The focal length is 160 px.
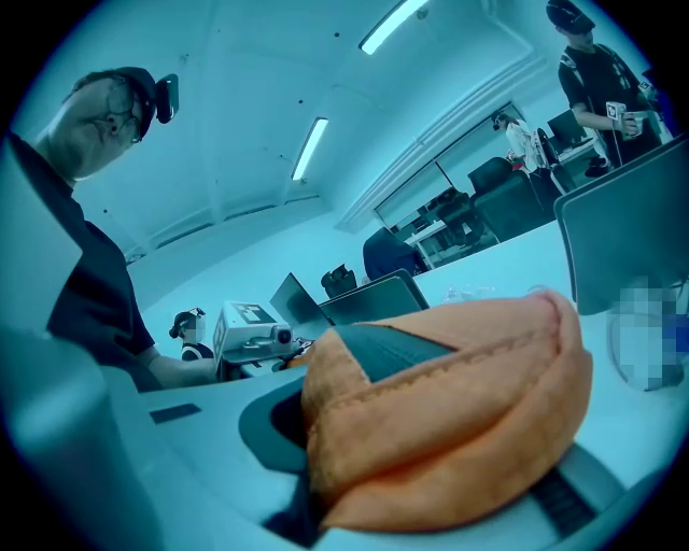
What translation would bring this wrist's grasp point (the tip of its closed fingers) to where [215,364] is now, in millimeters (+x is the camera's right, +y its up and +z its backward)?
(-143, -45, -38)

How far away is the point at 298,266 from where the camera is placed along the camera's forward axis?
3.042 m

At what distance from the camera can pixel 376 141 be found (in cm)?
246.7

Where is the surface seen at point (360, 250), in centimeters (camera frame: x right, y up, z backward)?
(30.5, 67.3, -384.8)

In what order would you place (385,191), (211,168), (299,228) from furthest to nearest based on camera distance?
(299,228) → (385,191) → (211,168)

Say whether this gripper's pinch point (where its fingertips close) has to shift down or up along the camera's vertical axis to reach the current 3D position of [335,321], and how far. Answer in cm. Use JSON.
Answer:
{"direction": "down", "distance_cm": 18.1}

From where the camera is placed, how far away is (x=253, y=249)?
2764 millimetres

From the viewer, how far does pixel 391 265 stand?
4.032 ft

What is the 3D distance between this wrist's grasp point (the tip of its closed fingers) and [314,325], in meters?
0.626

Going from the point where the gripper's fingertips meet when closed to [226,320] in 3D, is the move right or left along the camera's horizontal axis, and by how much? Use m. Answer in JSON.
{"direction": "left", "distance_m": 0.124}

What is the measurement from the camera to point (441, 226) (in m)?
2.233

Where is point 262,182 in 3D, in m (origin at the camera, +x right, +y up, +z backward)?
(-1.602, 1.811, -2.620)

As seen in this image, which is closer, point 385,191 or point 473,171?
point 473,171

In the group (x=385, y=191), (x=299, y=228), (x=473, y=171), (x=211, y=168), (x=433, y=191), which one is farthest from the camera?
(x=299, y=228)

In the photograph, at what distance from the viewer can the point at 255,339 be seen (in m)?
0.168

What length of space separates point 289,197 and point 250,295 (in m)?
2.367

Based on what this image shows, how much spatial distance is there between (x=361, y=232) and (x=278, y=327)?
3962mm

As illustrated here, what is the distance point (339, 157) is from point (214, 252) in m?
3.136

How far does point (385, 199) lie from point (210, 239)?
3601 mm

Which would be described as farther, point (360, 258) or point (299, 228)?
point (360, 258)

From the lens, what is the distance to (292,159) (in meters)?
2.542

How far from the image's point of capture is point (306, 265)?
311.7cm

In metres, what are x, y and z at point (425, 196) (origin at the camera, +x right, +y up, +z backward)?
(1.500, 1.572, -2.765)

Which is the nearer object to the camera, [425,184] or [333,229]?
[425,184]

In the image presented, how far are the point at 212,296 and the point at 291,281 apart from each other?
2554mm

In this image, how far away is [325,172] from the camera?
10.997 ft

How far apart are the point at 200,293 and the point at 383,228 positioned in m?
2.881
